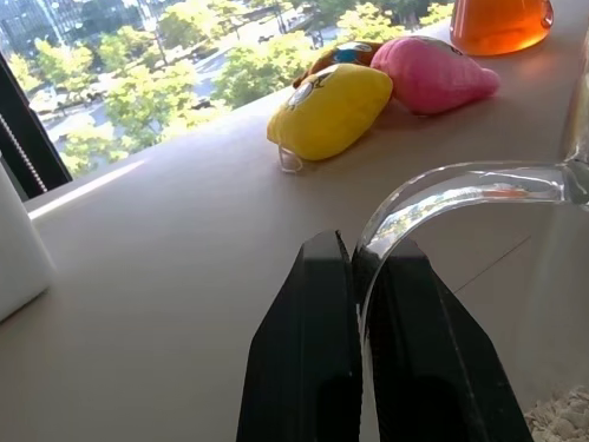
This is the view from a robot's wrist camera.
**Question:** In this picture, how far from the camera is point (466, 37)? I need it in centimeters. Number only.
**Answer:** 43.6

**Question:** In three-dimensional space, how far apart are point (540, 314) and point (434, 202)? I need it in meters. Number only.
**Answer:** 0.109

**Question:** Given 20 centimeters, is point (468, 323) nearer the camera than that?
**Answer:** yep

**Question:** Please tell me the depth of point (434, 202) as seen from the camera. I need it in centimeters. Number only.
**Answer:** 8.2

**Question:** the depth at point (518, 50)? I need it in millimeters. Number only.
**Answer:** 429

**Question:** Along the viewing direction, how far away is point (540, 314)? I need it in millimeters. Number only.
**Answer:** 163

